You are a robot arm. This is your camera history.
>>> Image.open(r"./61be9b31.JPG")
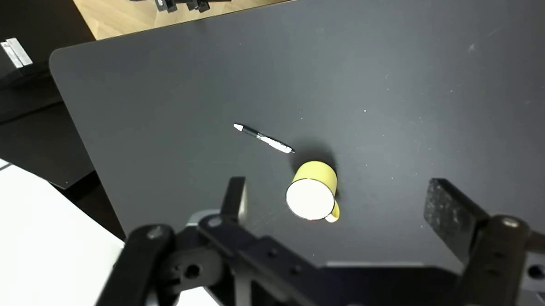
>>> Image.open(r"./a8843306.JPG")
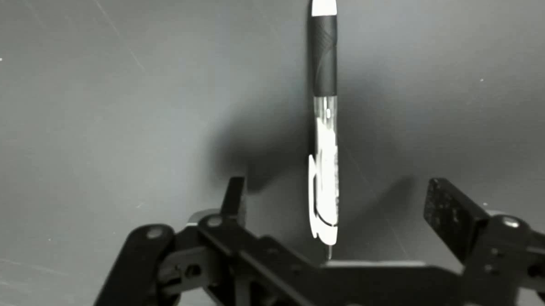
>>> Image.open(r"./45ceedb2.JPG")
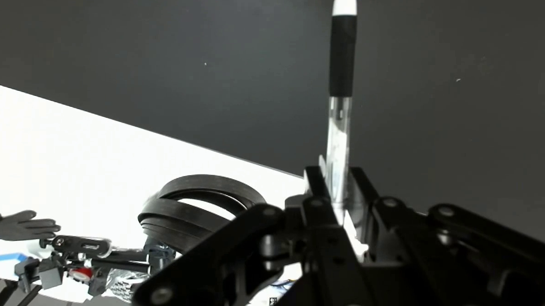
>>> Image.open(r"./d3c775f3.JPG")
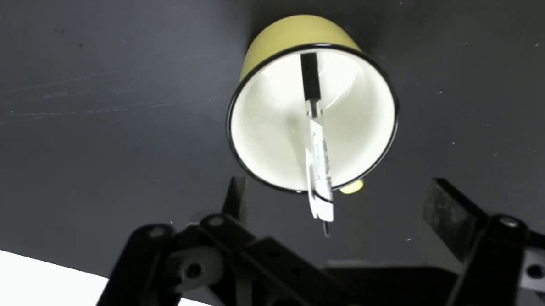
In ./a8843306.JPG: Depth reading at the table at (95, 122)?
170 mm
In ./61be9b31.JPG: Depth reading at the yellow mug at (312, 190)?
632 mm
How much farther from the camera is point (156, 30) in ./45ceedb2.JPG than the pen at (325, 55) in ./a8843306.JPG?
168 mm
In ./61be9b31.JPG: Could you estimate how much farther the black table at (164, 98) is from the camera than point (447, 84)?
160 mm
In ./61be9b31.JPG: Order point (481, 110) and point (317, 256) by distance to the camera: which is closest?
Point (481, 110)
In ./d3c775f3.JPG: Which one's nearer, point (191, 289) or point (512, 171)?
Point (191, 289)
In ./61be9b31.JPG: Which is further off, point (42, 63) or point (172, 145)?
Point (42, 63)
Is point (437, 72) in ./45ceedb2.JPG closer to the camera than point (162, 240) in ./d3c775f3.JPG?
No
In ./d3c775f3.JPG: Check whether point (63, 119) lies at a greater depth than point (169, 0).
Yes
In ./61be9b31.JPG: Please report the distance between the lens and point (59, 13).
1543 mm
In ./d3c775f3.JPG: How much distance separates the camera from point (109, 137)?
294 mm
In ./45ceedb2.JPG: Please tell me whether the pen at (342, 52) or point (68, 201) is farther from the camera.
Point (68, 201)
